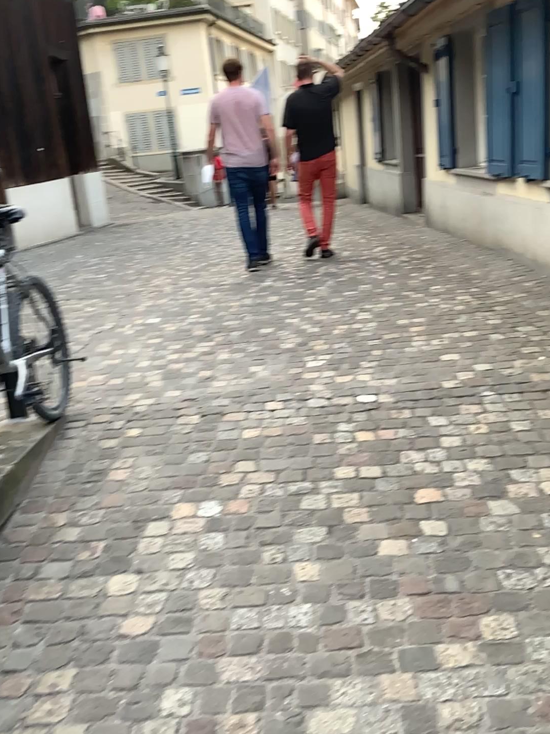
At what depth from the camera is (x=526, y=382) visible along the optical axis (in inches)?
144

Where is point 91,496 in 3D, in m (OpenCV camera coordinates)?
(-0.68, 0.48, 3.02)

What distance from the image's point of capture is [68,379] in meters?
3.45

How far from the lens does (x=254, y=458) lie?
3.18 metres

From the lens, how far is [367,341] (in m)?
4.53

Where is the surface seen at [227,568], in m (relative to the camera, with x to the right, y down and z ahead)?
(-0.14, 0.61, 2.49)

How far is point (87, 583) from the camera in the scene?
2493 millimetres

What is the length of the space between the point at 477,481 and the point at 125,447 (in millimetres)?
1460

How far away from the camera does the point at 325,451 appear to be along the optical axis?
10.4 feet

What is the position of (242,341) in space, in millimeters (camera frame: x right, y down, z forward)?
(-189, -153, 4751)

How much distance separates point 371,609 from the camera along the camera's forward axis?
88.1 inches

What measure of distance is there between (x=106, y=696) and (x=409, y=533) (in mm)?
1040

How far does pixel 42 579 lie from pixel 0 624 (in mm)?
215

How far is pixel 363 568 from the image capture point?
7.95 ft

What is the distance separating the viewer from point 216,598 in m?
2.36
